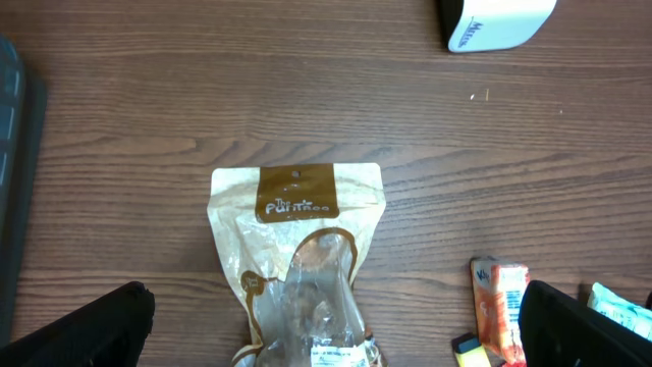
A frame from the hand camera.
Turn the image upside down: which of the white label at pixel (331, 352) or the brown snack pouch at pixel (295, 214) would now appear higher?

The white label.

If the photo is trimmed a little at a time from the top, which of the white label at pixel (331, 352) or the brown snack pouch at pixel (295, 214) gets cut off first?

The brown snack pouch.

